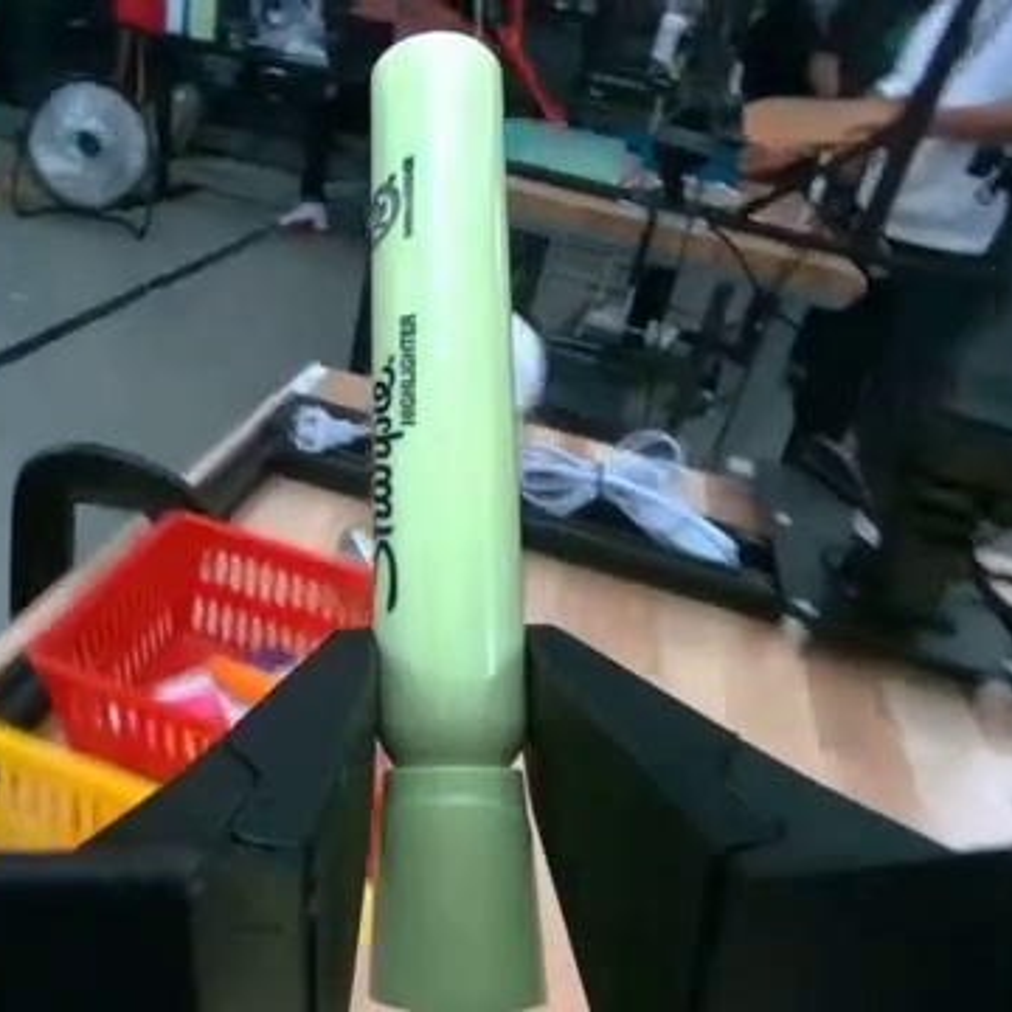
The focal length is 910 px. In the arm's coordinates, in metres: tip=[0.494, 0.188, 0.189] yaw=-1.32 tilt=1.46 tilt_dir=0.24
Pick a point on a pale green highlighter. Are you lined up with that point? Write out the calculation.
Pale green highlighter: pixel (456, 923)
Spot straight below the gripper: (455, 673)
Error right in the picture ≈ 0.001 m
Error up in the picture ≈ -0.026 m
Picture right, in the arm's axes = (cos(yaw), sin(yaw)) = (cos(-1.32), sin(-1.32)) = (0.248, -0.969)
Picture up, in the arm's axes = (-sin(yaw), cos(yaw)) = (0.969, 0.248)
Move = error right × picture right + error up × picture up = 0.001 × (0.248, -0.969) + (-0.026) × (0.969, 0.248) = (-0.025, -0.007) m
Target = tip + move = (0.494, 0.188) + (-0.025, -0.007) = (0.469, 0.181) m
Length of the move = √((-0.025)² + (-0.007)²) = 0.026 m
Lined up (within 0.02 m)? 0.026 ≥ 0.02, so no
